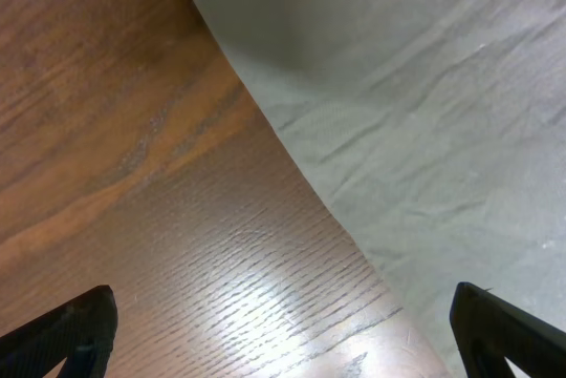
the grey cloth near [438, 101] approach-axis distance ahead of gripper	12.3 centimetres
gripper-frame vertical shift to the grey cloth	3.6 centimetres up
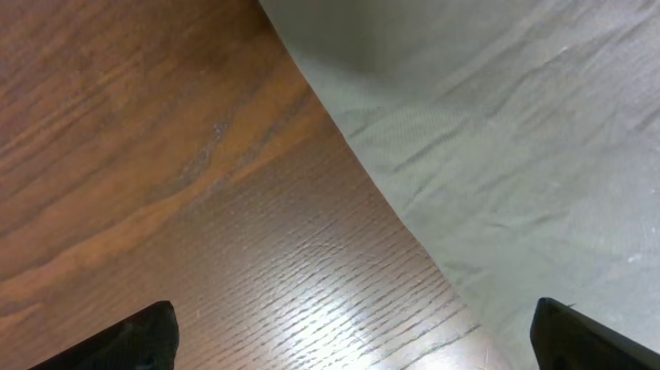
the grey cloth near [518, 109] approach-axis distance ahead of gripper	12.3 centimetres
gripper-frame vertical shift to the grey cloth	3.5 centimetres up
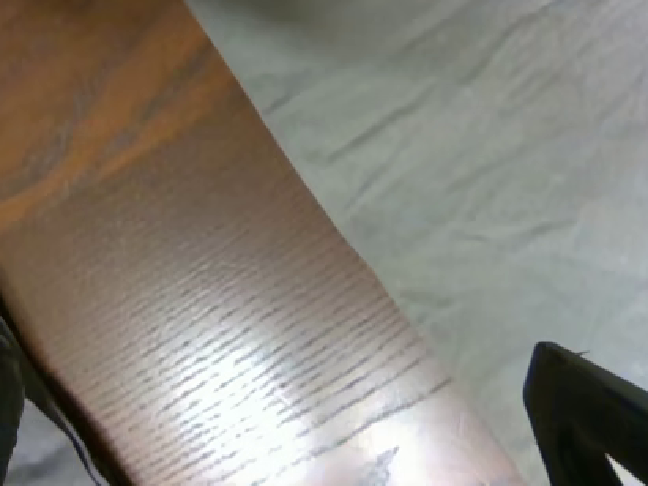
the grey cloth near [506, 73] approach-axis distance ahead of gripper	12.3 centimetres
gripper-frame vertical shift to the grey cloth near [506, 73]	3.5 centimetres up
